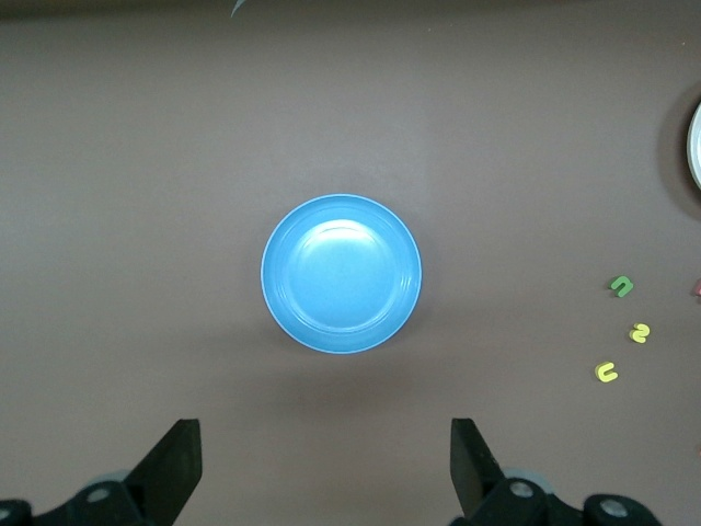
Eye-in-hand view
Input: How far away from the viewer does point [539, 404] sit, in m? Just the number.
Output: 0.565
Input: Any idea how far point [376, 358] is from point [539, 404], in m? Just the number.
Output: 0.229
Input: Give the 3D distance separating point [151, 255] and point [454, 344]. [m] Just the number.
Output: 0.405
Input: Tell me the distance from the viewpoint to point [151, 255]. [m] Just the number.
Output: 0.537
